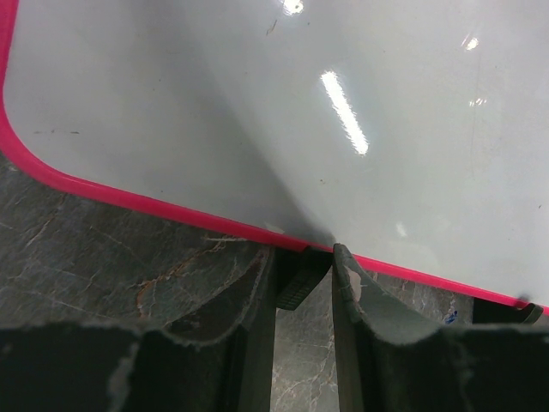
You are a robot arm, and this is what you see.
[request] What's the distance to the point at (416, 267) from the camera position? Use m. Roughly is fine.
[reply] ~0.18 meters.
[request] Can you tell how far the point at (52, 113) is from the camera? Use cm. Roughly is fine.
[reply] ~12 centimeters.
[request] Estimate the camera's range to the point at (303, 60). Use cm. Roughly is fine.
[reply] ~14 centimeters.
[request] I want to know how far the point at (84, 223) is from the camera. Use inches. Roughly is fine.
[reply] ~5 inches.
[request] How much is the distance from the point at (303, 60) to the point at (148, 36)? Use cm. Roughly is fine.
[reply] ~5 centimeters.
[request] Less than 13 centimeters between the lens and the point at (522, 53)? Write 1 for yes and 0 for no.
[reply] 0
